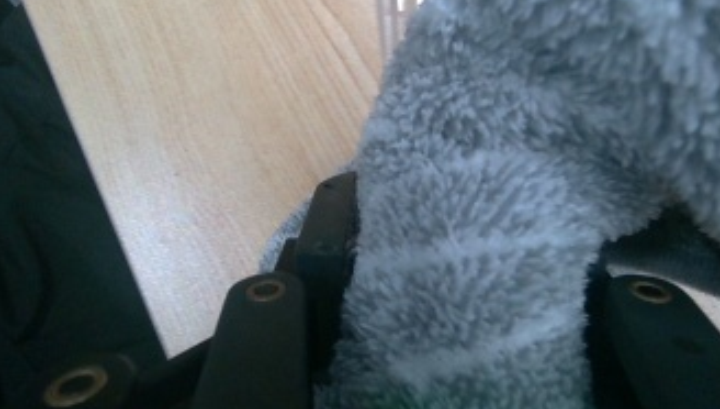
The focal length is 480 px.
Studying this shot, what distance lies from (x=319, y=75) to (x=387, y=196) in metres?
0.08

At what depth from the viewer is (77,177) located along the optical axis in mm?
243

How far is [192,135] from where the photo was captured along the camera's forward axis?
5.87 inches

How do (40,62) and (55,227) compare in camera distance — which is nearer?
(55,227)

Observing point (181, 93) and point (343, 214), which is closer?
point (343, 214)

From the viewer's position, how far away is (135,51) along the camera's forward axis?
0.515 ft

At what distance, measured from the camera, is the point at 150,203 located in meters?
0.15

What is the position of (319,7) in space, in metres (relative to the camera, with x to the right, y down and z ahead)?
(-0.013, -0.063, 0.152)

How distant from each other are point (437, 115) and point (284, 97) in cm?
8.7

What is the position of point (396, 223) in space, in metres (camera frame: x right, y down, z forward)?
(0.006, 0.003, 0.074)

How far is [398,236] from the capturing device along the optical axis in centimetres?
7.3

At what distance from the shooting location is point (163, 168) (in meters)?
0.15

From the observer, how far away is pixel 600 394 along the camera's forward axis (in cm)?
6.4

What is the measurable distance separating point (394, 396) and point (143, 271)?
0.10 m

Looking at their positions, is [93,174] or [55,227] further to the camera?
[55,227]

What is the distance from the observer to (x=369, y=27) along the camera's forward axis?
0.487 feet

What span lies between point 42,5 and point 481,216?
0.567ft
